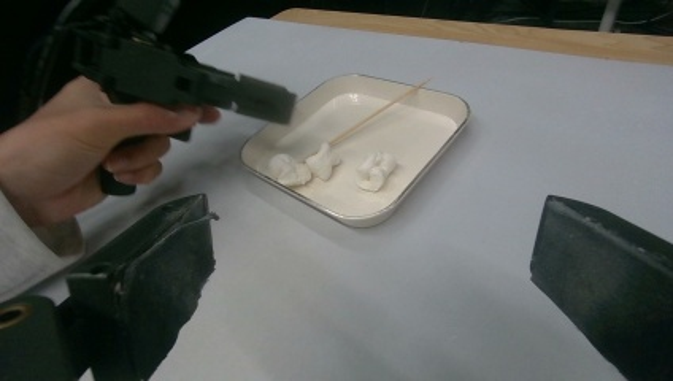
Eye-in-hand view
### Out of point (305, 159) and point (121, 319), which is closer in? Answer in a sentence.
From the camera's viewpoint, the closer of point (305, 159) and point (121, 319) is point (121, 319).

